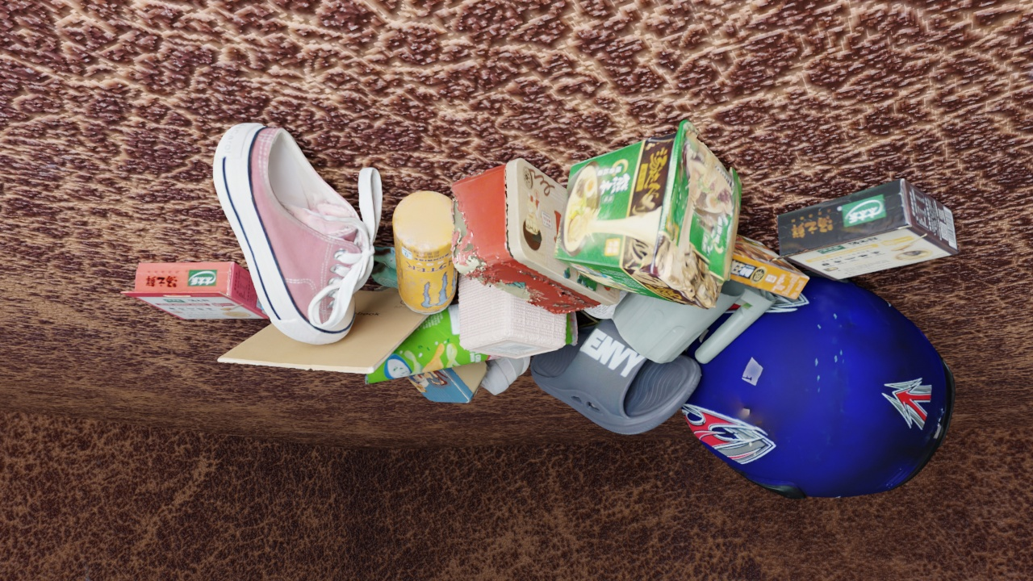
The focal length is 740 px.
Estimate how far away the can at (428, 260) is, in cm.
67.9
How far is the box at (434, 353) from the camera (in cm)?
89.9
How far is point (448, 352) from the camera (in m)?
0.774
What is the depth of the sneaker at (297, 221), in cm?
59.1
